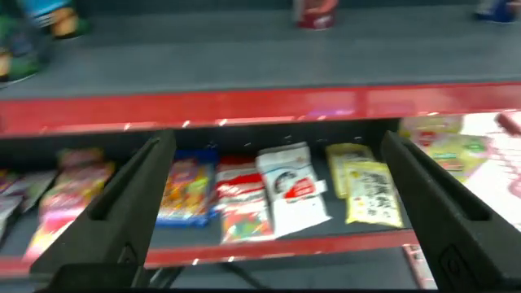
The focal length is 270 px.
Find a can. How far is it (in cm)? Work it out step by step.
Position in the image: (321, 19)
Edge pixels: (295, 15), (334, 15)
Apparent size = 334 - 295 = 39 px
Real size ≈ 6.7 cm
Depth = focal length × real size / apparent size = 270 × 6.7 / 39 = 46.4 cm
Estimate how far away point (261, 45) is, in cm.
42.1
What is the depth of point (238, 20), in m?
0.505
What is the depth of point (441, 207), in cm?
8.4
